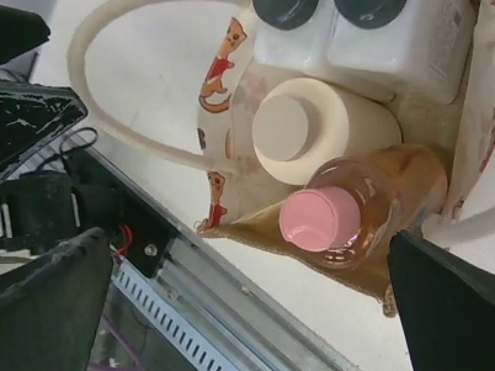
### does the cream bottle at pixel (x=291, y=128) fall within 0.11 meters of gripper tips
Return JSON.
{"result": false}

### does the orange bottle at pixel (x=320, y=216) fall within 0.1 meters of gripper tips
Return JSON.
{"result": true}

